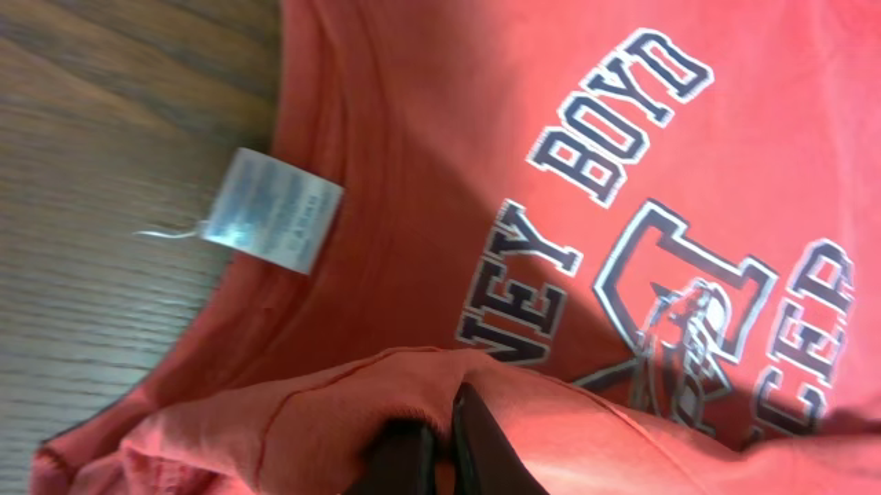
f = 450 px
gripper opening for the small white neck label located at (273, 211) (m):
0.036
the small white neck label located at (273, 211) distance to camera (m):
0.149
